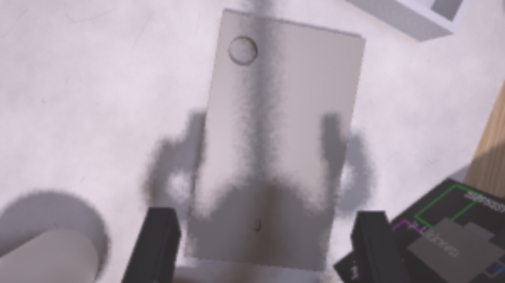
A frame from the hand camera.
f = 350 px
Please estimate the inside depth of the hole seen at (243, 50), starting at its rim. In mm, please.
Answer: 13
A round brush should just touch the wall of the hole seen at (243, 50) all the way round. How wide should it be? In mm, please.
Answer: 20
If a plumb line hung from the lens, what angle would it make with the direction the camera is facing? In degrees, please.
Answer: 10
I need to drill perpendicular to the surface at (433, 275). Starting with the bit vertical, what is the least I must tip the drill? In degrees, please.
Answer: 90
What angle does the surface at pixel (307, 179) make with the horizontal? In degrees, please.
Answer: 0
